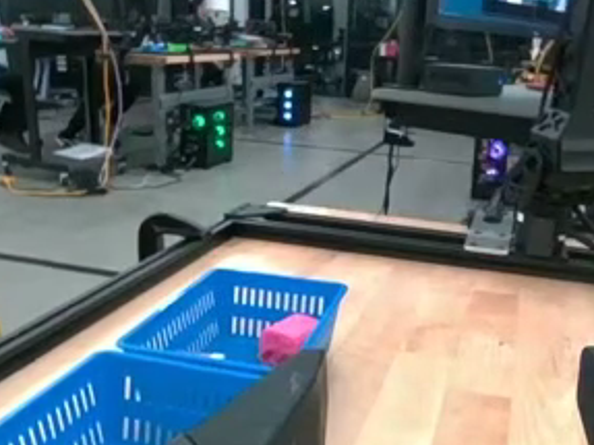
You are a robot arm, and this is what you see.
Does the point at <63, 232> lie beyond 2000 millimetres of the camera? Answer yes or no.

yes

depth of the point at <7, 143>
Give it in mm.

approximately 3759 millimetres

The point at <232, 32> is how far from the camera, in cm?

approximately 478.2 centimetres

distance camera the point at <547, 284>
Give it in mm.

approximately 704 millimetres

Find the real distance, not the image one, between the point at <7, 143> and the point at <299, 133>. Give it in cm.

approximately 219.1 centimetres

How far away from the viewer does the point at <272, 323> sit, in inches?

approximately 22.0 inches

